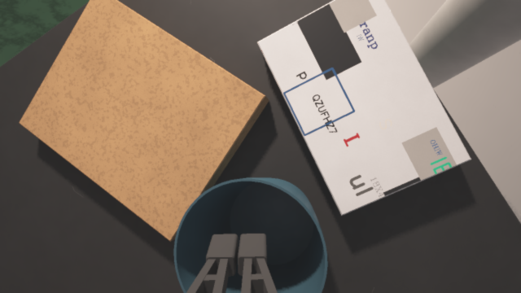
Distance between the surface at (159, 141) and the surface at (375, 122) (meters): 0.164 meters
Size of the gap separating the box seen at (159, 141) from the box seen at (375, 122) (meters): 0.012 meters
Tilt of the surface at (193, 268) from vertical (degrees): 4°
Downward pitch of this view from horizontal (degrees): 80°
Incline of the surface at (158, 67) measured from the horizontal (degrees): 0°
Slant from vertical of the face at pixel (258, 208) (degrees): 90°
